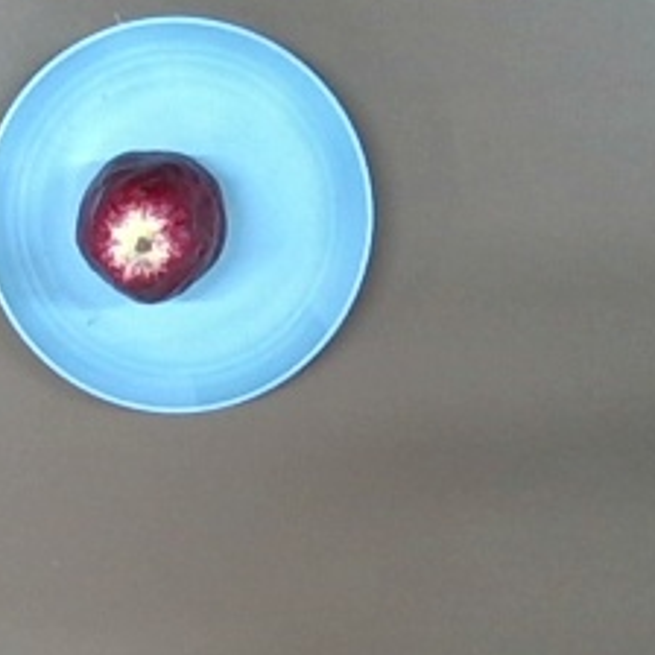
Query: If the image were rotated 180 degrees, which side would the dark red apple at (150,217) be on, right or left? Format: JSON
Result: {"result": "right"}
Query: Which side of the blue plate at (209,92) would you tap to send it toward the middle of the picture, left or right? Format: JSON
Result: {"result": "left"}
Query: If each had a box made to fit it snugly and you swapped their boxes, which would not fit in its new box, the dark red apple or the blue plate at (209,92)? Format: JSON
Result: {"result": "the blue plate"}
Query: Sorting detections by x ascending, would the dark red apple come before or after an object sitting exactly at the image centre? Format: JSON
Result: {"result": "before"}
